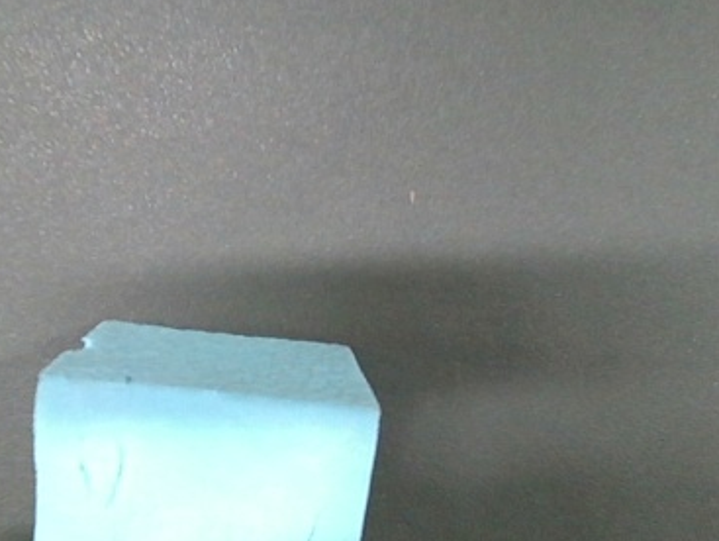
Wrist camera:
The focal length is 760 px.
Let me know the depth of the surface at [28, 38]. Close to 0.166 m.
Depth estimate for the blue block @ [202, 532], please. About 0.119 m from the camera.
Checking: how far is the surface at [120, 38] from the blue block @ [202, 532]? The distance is about 0.111 m.
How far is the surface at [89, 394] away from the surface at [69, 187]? 0.071 m or so.
